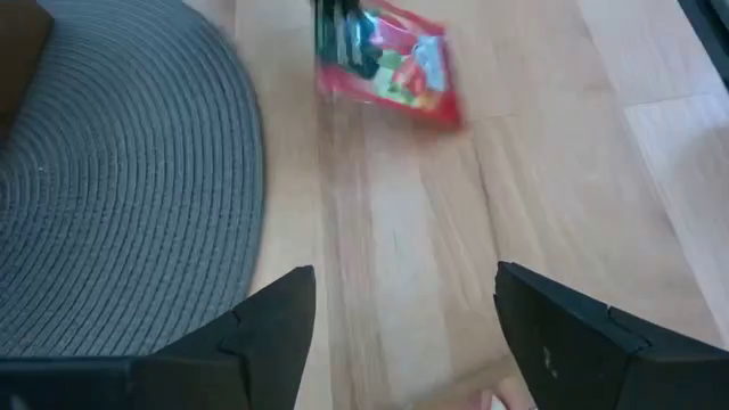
1. How far is the red sachet at pixel (x=387, y=63) displaced vertically from the end effector's aim, in the end effector frame?
A: down 6 cm
B: up 6 cm
B
2. How far does the TCP still need to travel forward to reach the level of the red sachet at pixel (x=387, y=63)?
A: 7 cm
B: 11 cm
C: 4 cm
A
